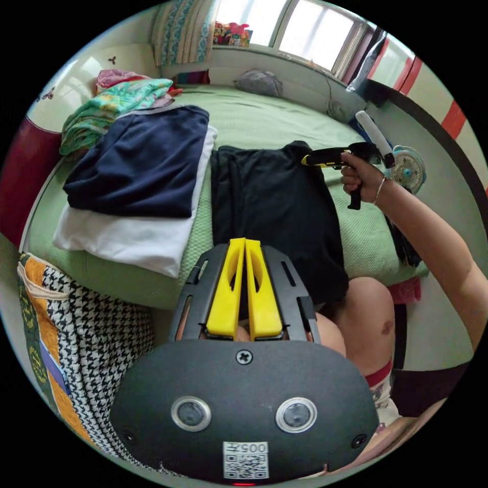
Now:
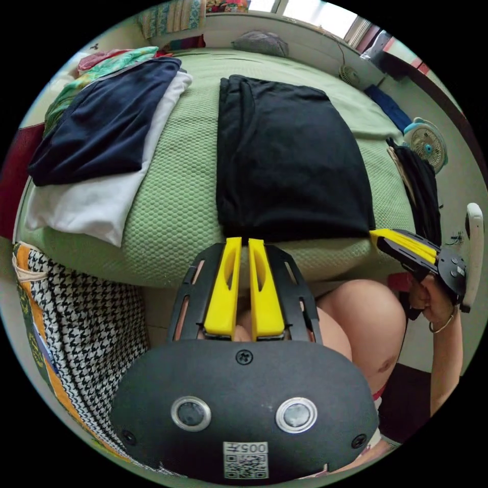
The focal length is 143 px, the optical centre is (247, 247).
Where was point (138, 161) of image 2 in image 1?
[189, 209]
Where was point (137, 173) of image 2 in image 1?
[188, 220]
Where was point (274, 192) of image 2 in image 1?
[288, 239]
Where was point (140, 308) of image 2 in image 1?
[152, 335]
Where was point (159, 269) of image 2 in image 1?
hidden
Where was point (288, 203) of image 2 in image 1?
[298, 246]
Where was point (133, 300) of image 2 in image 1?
[147, 328]
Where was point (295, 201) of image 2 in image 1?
[302, 244]
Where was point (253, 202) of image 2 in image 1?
[276, 246]
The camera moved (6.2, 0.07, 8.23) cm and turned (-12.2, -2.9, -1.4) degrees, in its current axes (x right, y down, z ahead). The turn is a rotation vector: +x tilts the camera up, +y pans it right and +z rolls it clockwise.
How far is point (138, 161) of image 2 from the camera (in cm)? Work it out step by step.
Match in image 1: (189, 209)
Lens distortion: too large to triangulate
Estimated depth ~ 14.2 cm
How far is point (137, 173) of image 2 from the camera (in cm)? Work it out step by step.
Match in image 1: (188, 220)
Lens distortion: too large to triangulate
Estimated depth ~ 14.8 cm
